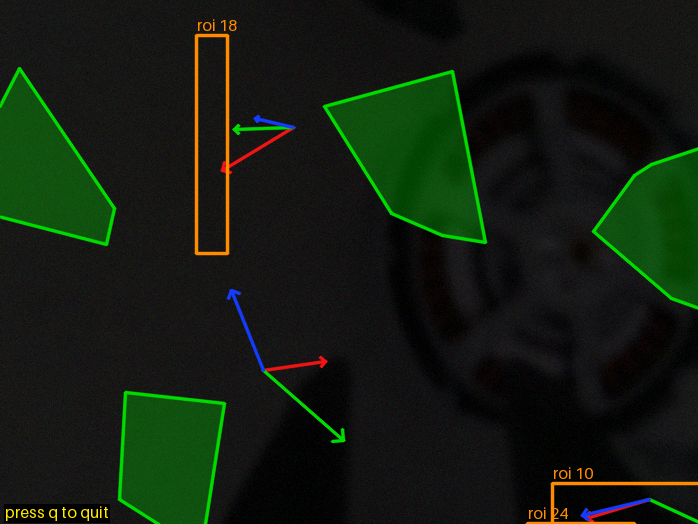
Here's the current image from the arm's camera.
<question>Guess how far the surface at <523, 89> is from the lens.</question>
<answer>About 13.2 cm from the camera.</answer>
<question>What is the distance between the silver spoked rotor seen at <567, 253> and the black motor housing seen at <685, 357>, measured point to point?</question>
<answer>approx 4.7 cm</answer>
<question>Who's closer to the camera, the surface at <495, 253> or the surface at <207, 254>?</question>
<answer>The nearer one is the surface at <495, 253>.</answer>
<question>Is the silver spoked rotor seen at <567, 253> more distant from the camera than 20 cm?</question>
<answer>no</answer>
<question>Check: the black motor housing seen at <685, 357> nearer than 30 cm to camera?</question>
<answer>yes</answer>
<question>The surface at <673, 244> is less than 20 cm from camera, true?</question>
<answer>yes</answer>
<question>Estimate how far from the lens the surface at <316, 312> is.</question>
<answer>Close to 15.2 cm.</answer>
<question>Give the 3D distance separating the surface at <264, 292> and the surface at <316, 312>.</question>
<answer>Looks like 1.4 cm.</answer>
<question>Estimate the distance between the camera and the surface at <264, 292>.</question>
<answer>Looks like 15.1 cm.</answer>
